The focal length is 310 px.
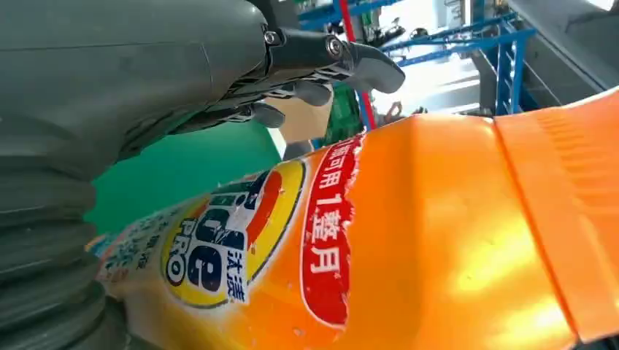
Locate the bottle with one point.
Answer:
(438,241)

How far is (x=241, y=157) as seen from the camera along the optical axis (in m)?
0.596

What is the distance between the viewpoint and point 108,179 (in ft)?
1.093
